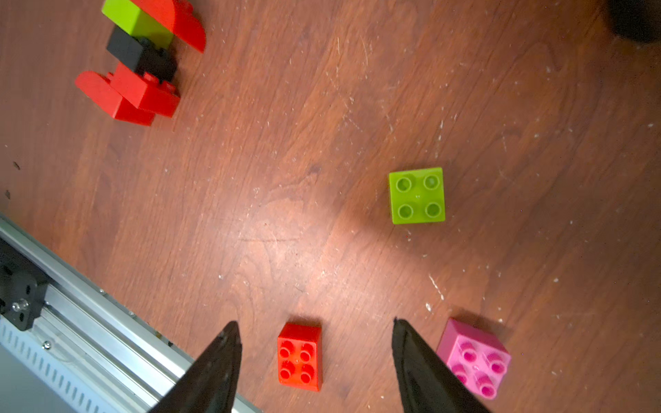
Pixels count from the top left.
The alignment correction needed for the lime green brick at x=416, y=195 in the gripper's frame is 6.1 cm to the right and 2.6 cm up.
Looking through the camera, the lime green brick at x=416, y=195 is about 14.8 cm away.
